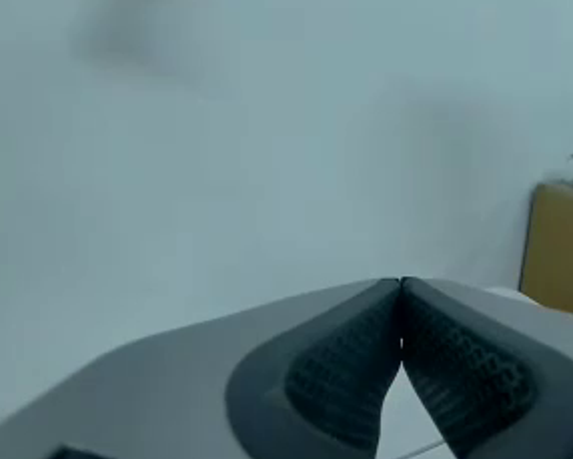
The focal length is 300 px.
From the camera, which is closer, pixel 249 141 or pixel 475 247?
pixel 249 141

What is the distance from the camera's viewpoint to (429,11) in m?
0.371

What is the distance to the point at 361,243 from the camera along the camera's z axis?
50.0 cm

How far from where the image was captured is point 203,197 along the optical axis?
0.429 meters

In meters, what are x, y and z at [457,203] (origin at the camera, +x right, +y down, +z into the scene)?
(0.318, -0.036, 0.516)

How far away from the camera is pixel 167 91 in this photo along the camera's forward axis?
1.226 ft

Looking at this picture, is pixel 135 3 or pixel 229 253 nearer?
pixel 135 3

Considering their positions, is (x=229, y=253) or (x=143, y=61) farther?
(x=229, y=253)

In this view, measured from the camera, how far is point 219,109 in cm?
39.1

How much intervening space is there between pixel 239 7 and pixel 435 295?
1.360 ft

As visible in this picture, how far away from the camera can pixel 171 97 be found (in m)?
0.377

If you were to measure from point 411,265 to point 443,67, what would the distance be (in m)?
0.370

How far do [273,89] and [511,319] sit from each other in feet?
1.295

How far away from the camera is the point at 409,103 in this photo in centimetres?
42.8

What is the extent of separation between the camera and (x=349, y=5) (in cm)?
35.7

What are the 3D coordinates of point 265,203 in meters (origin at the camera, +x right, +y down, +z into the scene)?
(-0.030, -0.036, 0.446)

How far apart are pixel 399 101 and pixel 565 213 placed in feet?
1.560

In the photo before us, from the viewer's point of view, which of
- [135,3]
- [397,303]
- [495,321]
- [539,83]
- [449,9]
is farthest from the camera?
[539,83]

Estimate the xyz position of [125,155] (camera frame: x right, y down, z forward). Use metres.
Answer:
(-0.211, -0.082, 0.394)

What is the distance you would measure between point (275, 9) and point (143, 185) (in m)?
0.291

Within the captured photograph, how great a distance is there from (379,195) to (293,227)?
14.6 cm

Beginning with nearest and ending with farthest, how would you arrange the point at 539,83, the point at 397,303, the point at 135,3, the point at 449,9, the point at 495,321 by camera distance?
the point at 495,321 < the point at 397,303 < the point at 135,3 < the point at 449,9 < the point at 539,83

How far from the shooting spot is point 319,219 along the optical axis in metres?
0.470
